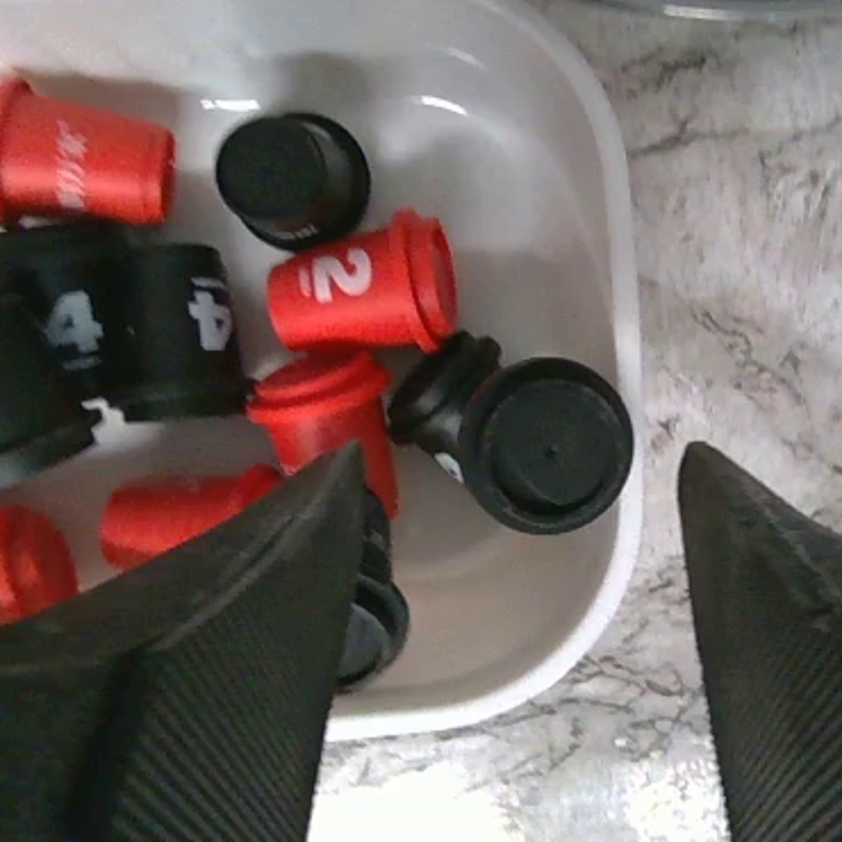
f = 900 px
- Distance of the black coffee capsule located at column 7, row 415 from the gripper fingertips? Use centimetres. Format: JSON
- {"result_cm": 11.5}
